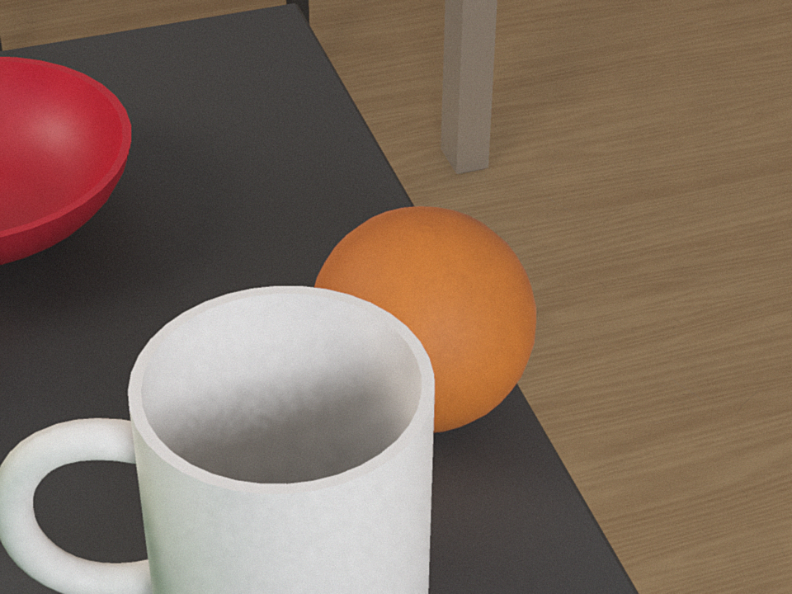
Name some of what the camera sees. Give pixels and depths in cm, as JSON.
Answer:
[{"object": "ball", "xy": [445, 300], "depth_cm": 47.5}]

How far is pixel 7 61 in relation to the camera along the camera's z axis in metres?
0.620

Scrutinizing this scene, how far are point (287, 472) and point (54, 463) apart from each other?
8.1cm

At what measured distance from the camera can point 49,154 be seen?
2.023 feet

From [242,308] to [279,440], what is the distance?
1.92 inches

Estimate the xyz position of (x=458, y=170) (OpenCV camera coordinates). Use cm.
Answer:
(7.3, -14.9, 202.2)

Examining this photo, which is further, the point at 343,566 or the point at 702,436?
the point at 702,436

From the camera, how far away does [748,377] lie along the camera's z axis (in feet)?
5.784

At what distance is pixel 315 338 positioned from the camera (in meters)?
0.440

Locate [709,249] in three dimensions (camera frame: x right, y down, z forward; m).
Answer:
(0.350, -0.053, 1.925)

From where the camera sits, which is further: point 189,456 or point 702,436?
point 702,436

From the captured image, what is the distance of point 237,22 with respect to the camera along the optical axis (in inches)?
27.57

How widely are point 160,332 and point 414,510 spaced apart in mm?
75

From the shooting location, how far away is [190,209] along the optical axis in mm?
603

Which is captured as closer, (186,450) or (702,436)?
(186,450)

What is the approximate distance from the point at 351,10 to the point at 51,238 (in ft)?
5.905

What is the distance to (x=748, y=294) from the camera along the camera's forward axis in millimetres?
1865

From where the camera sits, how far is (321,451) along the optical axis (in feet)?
1.528
